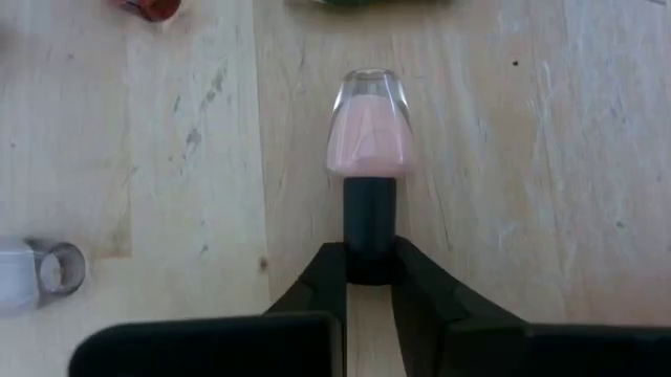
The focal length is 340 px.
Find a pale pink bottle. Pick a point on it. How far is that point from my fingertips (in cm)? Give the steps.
Where the fingertips would meet: at (369, 251), depth ≈ 11.0 cm
Pale pink bottle: at (369, 152), depth ≈ 9.7 cm
Ahead = object depth - fingertip depth = 9.7 - 11.0 = -1.3 cm
Right of the fingertips ≈ -0.1 cm
Down from the fingertips ≈ -3.0 cm
Total distance = √(ahead² + right² + down²) = √((-1.3)² + (-0.1)² + (-3.0)²) = 3.3 cm
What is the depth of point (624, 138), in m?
0.10
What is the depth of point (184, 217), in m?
0.11
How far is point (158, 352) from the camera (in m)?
0.04
